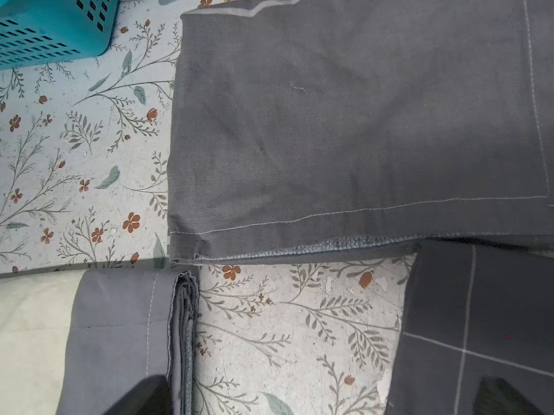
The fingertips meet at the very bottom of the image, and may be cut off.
the teal basket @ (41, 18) horizontal offset from tool tip (inches; count right as positive): -9.6
end effector tip to the grey cloth @ (373, 117) distance (inches): 7.1
